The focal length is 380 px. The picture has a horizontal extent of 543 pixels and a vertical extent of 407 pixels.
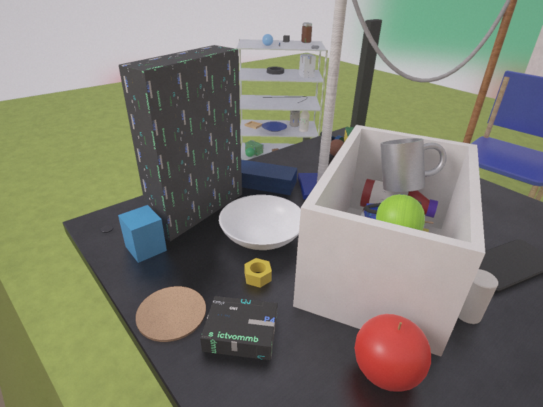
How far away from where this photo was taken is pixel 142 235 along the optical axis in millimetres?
596

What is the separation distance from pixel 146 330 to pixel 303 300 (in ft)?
0.698

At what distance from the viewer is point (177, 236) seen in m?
0.672

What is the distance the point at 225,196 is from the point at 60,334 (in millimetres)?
1285

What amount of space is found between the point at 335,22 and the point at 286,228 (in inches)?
14.39

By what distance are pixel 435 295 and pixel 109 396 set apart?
4.425ft

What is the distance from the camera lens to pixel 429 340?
474 mm

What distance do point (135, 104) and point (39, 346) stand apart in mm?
1432

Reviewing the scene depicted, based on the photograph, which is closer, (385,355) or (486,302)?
(385,355)

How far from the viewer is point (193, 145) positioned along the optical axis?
0.629m

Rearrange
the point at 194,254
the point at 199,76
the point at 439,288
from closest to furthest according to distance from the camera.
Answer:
the point at 439,288
the point at 199,76
the point at 194,254

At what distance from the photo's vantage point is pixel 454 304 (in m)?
0.433

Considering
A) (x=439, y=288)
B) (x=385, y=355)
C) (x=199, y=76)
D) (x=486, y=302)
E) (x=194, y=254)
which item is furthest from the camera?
(x=194, y=254)

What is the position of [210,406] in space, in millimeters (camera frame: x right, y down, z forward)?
(-68, 225, 419)

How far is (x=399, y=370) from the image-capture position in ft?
1.307

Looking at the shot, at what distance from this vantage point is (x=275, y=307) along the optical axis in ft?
1.659

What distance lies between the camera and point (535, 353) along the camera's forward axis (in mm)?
486

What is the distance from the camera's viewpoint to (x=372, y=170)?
27.65 inches

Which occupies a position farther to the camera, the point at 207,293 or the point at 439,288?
the point at 207,293

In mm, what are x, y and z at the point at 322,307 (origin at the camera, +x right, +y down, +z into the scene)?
(71, 143, 521)

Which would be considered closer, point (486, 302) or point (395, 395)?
point (395, 395)

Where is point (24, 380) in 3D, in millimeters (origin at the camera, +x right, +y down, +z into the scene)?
(-281, 201, 430)

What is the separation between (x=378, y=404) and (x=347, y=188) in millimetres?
361
